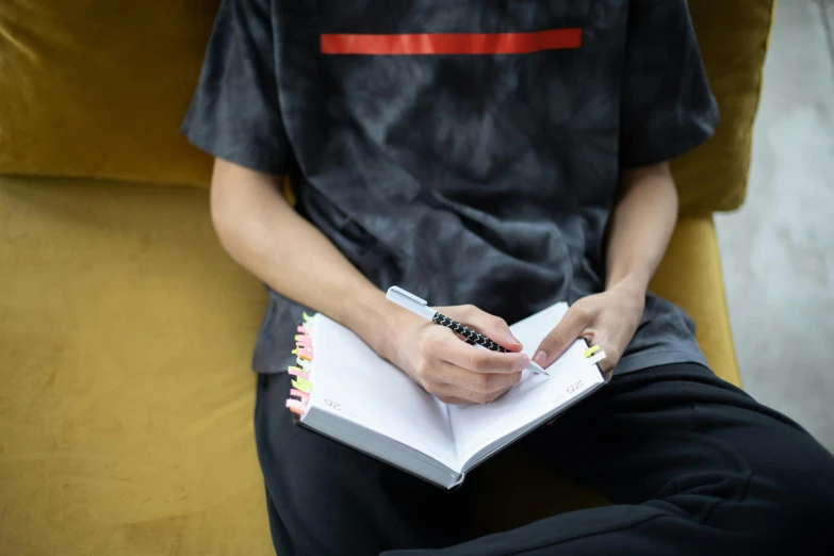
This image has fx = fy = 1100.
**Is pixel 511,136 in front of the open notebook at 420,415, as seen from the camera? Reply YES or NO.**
NO

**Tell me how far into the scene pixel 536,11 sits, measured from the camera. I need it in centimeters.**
I'd estimate 103.2 cm.

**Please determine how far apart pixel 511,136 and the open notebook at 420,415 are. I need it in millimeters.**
Straight line: 302 mm.

